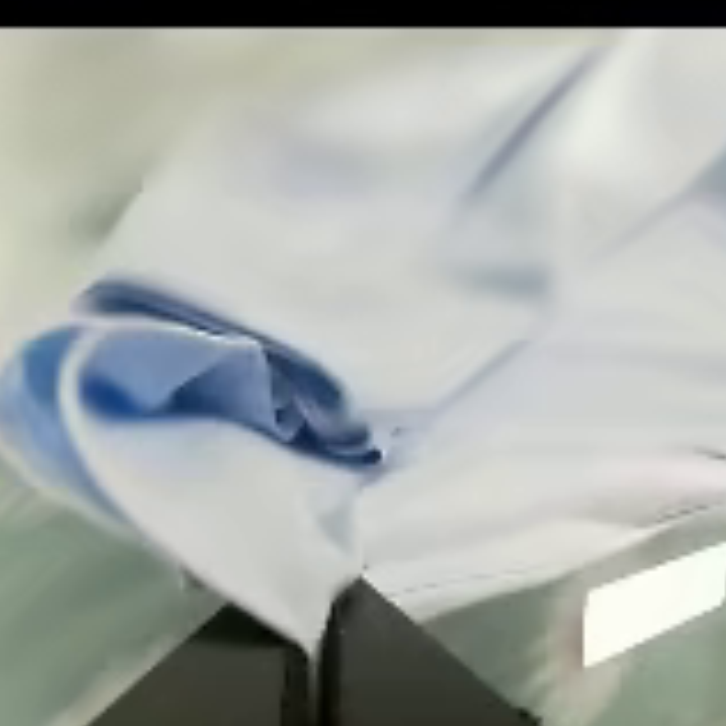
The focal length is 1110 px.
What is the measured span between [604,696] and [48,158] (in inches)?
19.06

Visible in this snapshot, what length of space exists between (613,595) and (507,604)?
0.112 m

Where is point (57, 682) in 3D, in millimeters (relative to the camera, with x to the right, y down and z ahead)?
(-103, 108, 363)

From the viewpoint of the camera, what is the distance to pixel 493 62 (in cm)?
46.3

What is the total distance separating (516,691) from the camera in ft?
1.905

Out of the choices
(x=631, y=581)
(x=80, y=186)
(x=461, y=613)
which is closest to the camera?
(x=80, y=186)

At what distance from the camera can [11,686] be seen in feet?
1.148

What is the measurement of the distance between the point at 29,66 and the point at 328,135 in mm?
124

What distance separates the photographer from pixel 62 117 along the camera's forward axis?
320 mm

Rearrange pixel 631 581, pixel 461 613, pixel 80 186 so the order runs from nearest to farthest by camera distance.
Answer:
pixel 80 186
pixel 461 613
pixel 631 581

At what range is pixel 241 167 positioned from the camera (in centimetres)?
37.8

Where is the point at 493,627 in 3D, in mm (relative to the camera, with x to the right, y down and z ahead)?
(67, 135, 560)

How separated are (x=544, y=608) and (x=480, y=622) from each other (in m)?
0.060

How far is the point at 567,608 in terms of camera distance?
61.3 cm

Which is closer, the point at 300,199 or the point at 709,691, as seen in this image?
the point at 300,199

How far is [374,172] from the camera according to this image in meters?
0.424

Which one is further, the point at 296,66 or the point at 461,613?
the point at 461,613

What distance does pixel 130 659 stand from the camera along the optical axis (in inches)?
15.08

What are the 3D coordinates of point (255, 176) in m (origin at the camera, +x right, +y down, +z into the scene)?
(-0.037, -0.064, 0.383)

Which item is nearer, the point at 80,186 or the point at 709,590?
the point at 80,186

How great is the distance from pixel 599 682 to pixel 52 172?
470 millimetres

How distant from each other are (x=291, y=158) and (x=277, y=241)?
2.9cm

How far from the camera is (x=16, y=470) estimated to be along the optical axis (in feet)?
1.111
